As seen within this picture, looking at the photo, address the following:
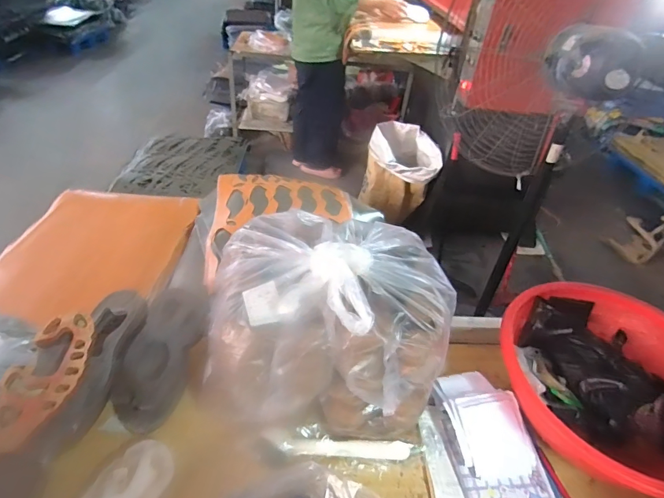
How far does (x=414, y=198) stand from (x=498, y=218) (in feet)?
1.59

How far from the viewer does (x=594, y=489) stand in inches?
27.16

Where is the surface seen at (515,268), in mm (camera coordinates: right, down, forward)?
(1187, 125, 2579)

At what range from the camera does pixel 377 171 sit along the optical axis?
229.0 cm

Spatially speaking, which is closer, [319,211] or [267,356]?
[267,356]

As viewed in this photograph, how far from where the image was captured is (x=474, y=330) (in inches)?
37.35

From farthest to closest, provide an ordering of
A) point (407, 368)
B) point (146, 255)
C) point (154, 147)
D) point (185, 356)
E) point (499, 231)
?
point (154, 147) → point (499, 231) → point (146, 255) → point (185, 356) → point (407, 368)

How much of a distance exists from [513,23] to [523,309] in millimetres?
1092

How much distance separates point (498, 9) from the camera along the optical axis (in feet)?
4.63

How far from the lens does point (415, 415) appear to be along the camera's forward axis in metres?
0.68

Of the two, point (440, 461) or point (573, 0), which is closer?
point (440, 461)

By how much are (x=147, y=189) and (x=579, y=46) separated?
2.07m

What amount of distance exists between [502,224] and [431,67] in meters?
0.91

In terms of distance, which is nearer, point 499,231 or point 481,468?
point 481,468

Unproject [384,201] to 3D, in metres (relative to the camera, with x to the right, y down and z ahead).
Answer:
(0.314, -0.284, 2.411)

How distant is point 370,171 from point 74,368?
189.2cm

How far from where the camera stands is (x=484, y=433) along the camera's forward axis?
0.68m

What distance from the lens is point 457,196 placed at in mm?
2313

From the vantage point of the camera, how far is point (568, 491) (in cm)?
67.5

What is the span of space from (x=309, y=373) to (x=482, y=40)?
1470 mm

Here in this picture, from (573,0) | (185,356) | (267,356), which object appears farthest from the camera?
(573,0)

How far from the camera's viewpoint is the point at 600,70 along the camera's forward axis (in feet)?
2.89

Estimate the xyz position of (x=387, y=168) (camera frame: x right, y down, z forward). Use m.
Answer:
(0.310, -0.446, 2.229)
